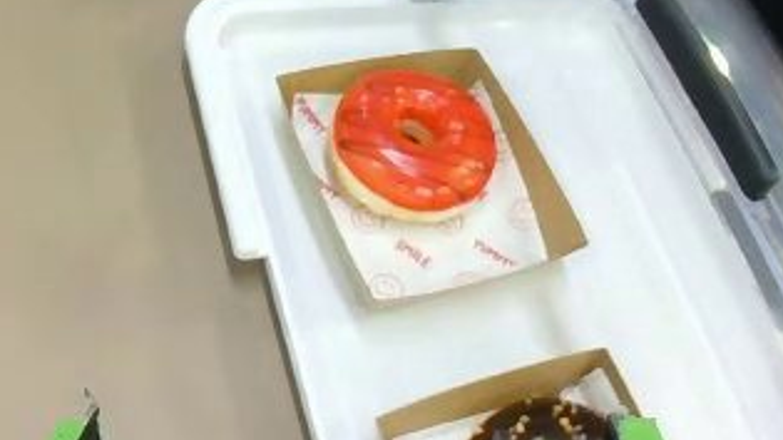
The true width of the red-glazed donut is 9cm.
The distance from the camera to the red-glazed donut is 47cm.
